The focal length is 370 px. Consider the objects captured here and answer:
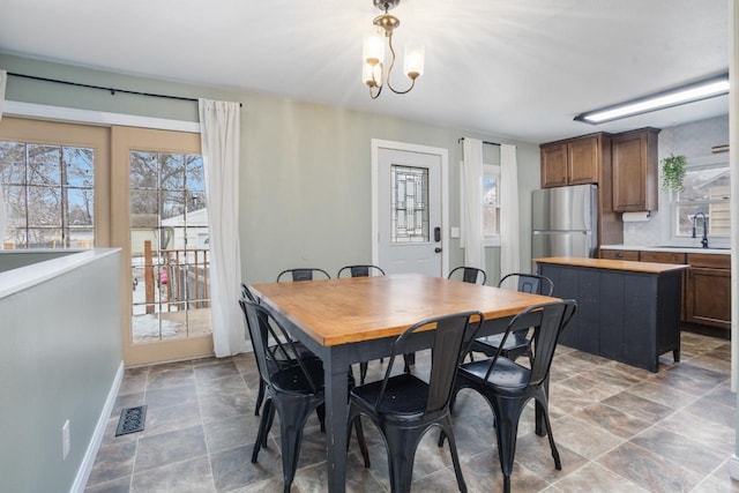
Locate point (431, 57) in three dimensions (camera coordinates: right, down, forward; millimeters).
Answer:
(480, -1470, 2871)

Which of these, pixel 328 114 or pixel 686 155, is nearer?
pixel 328 114

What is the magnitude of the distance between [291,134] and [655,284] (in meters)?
3.47

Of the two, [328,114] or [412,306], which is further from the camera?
[328,114]

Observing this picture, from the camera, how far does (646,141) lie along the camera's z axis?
4.76 meters

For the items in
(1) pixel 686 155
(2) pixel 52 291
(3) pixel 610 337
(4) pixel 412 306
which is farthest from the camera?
(1) pixel 686 155

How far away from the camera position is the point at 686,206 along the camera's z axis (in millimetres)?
4730

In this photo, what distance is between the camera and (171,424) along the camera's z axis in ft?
7.42

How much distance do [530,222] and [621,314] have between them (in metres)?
2.67

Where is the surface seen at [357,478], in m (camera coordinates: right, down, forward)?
(-0.06, 1.10, 1.75)

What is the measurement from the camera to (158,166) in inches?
129

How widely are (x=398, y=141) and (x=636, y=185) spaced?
10.5 ft

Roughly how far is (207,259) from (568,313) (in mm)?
3045

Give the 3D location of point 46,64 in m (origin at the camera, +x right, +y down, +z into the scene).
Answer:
(-2.48, -1.40, 2.84)

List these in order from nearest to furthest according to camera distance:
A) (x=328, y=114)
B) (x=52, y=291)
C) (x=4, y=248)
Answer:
(x=52, y=291) → (x=4, y=248) → (x=328, y=114)

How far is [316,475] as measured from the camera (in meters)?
1.79

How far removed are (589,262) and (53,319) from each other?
393 centimetres

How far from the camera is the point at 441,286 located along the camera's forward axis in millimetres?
2479

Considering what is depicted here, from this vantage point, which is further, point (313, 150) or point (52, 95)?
point (313, 150)

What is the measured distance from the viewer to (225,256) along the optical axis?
3346 millimetres

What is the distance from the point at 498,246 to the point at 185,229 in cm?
400

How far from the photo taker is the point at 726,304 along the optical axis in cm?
382

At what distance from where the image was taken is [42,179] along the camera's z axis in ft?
9.52
